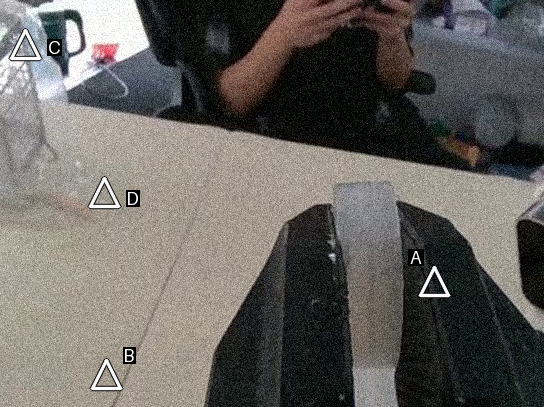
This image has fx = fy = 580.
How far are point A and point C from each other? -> 42.9 cm
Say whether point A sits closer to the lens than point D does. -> Yes
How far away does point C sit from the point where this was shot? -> 42.9 cm
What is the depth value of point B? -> 35.4 cm
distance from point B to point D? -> 19.9 cm
